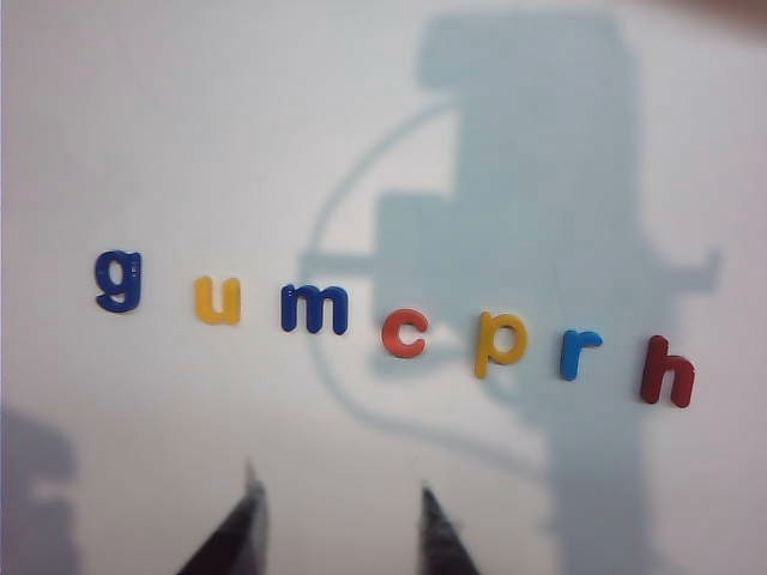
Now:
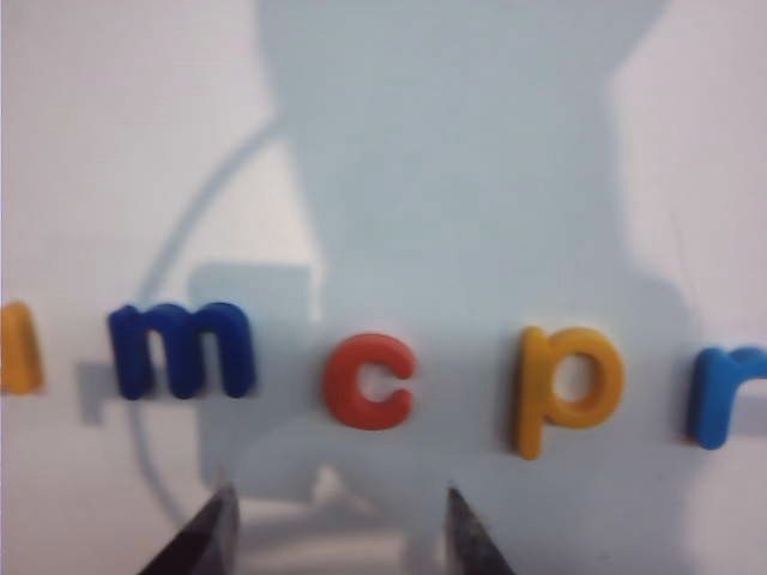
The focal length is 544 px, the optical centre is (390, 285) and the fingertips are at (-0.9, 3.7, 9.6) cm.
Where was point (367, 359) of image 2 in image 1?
[405, 322]
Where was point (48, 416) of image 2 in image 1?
[240, 337]
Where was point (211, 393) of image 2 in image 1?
[326, 332]
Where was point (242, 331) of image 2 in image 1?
[345, 302]
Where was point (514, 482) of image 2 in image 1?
[473, 392]
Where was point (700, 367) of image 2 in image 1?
[564, 338]
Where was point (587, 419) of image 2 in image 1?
[509, 360]
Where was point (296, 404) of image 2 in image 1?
[368, 341]
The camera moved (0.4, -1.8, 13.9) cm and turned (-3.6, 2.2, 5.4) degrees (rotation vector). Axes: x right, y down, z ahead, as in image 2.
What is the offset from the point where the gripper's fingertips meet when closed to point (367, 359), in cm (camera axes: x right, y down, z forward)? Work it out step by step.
In image 1: (405, 322)
Lens distortion: small
Corrected for the turn = (405, 322) rotated by (3.6, -2.2, -5.4) degrees = (386, 287)
Shift in y = 287 - 359 = -72 px
Pixels from centre = 287 - 285 = 2 px
Depth = (focal length * move down - pixels from centre * move ahead) / shift = (544 * (-1.8) - 2 * 13.9) / (-72) = (-979.2 - 27.8) / (-72) = -1007 / (-72) = 14.0 cm
Right of the camera = (x - centre x) * depth / focal length = (367 - 390) * 14.0 / 544 = -0.6 cm
Down from the camera = (y - centre y) * depth / focal length = (359 - 285) * 14.0 / 544 = 1.9 cm
From the fingertips = (right, down, depth) - fingertips = (-0.6, 1.9, 14.0) - (-0.9, 3.7, 9.6) = (0.3, -1.8, 4.4) cm
Between the fingers? no
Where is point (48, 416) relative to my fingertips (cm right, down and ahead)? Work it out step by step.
In image 1: (240, 337)
Lens distortion: small
Corrected for the turn = (240, 337) rotated by (3.6, -2.2, -5.4) degrees = (222, 318)
Shift in x = 222 - 48 = 174 px
Pixels from centre = 222 - 390 = -168 px
Depth = (focal length * move right - pixels from centre * move ahead) / shift = (544 * 0.4 - (-168) * 13.9) / 174 = (217.6 - (-2335.2)) / 174 = 2552.8 / 174 = 14.7 cm
Right of the camera = (x - centre x) * depth / focal length = (48 - 390) * 14.7 / 544 = -9.2 cm
Down from the camera = (y - centre y) * depth / focal length = (416 - 285) * 14.7 / 544 = 3.5 cm
From the fingertips = (right, down, depth) - fingertips = (-9.2, 3.5, 14.7) - (-0.9, 3.7, 9.6) = (-8.3, -0.2, 5.1) cm
Between the fingers? no
